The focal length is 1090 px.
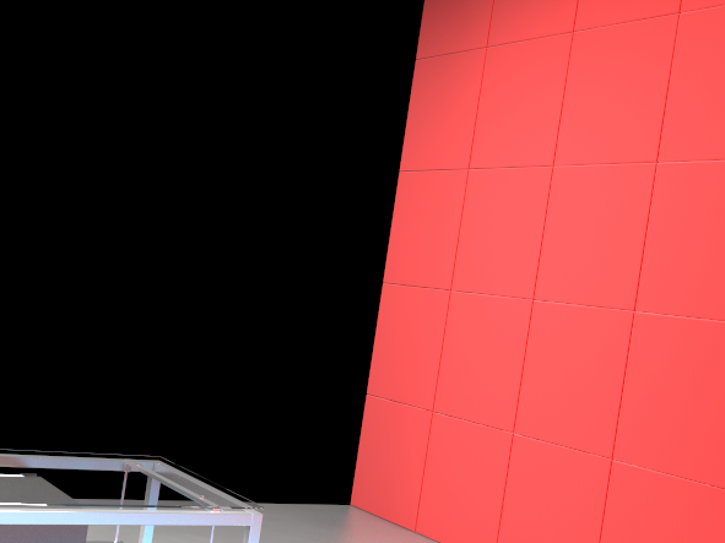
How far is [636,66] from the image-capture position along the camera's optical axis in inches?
147

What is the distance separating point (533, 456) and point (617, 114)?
1248 mm

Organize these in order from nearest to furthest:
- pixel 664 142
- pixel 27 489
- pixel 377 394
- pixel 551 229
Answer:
1. pixel 27 489
2. pixel 664 142
3. pixel 551 229
4. pixel 377 394

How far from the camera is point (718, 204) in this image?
337cm

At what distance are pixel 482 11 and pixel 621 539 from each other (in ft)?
7.30

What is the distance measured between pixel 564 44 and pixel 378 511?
2.07 meters

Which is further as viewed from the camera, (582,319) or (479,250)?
(479,250)

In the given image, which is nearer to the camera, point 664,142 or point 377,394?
point 664,142

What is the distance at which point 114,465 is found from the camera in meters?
2.50

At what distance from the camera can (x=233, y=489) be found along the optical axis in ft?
14.7

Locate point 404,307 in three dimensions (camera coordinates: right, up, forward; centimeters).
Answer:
(18, -15, 468)

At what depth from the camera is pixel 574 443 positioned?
3.72 metres

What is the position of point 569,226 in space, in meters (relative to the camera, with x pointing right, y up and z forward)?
(0.75, 0.16, 3.90)

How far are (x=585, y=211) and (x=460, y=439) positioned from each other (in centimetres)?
104

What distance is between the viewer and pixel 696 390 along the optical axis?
3.33 meters

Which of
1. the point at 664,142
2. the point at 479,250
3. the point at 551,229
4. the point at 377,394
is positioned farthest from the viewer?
the point at 377,394

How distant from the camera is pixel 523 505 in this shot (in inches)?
153

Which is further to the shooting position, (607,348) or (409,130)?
(409,130)

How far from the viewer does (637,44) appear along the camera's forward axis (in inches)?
148

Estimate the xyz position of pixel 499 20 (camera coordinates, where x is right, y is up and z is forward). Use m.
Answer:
(0.55, 1.01, 4.41)

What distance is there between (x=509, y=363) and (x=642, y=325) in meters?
0.65

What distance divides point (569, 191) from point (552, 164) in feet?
0.50

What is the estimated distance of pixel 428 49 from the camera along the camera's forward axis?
4.80 m
